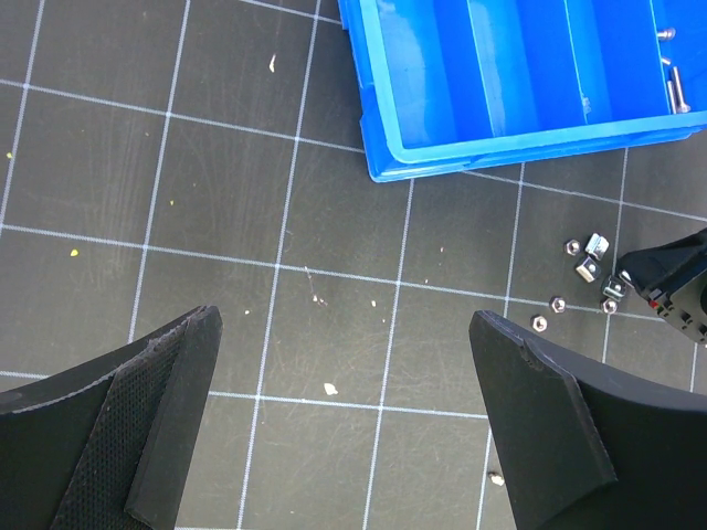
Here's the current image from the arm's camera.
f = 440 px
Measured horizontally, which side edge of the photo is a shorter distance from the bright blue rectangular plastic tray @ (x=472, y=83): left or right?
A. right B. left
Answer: A
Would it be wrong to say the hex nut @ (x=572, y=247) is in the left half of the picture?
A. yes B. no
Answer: A
